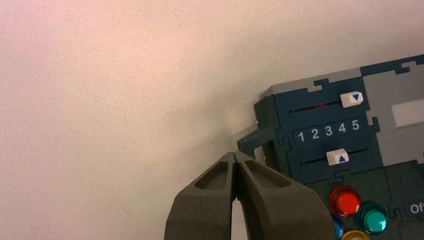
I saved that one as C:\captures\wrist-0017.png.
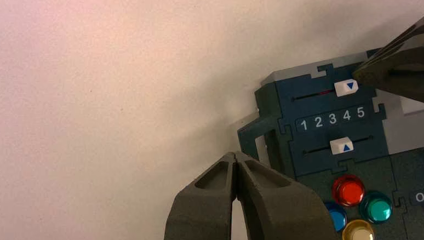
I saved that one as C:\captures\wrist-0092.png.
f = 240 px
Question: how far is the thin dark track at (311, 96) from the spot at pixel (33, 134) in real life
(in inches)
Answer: roughly 14.3 in

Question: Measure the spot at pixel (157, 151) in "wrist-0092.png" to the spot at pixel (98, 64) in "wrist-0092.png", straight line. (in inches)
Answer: roughly 5.7 in

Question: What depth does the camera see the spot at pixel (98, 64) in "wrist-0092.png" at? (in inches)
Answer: roughly 13.0 in

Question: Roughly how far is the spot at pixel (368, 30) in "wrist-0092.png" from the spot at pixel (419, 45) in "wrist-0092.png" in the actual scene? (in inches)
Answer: roughly 7.6 in

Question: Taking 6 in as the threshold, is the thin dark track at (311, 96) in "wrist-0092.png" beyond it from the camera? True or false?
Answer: true

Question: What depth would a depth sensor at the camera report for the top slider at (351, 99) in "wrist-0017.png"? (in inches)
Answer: roughly 9.1 in

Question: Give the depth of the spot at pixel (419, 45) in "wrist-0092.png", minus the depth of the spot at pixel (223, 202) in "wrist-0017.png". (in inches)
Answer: 3.0 in

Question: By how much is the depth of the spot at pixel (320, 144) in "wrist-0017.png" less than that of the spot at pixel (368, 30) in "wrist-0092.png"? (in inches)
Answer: 2.9 in

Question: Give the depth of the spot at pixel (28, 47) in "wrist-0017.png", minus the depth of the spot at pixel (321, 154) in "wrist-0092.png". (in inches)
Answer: 4.4 in

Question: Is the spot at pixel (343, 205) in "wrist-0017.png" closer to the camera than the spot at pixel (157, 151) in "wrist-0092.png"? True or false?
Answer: true

